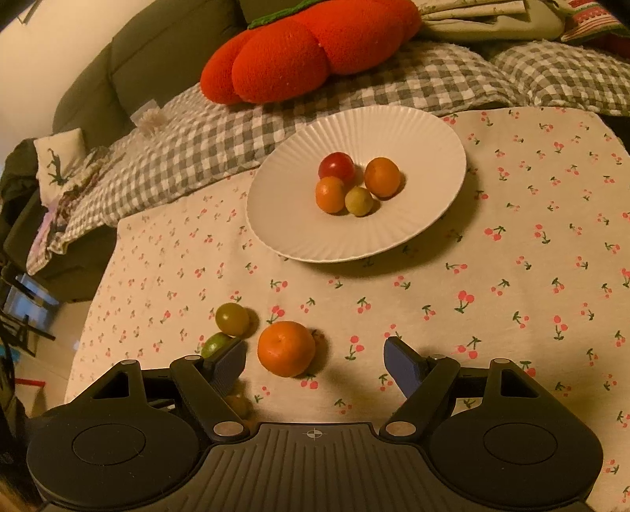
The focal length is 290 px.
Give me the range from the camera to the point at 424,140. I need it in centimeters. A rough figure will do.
25 centimetres
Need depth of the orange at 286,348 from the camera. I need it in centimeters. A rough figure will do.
19 centimetres
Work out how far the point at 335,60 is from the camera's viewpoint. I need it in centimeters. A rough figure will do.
28 centimetres
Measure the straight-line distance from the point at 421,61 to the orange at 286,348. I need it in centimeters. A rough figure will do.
39 centimetres
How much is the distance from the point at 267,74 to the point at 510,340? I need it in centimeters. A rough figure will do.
36 centimetres
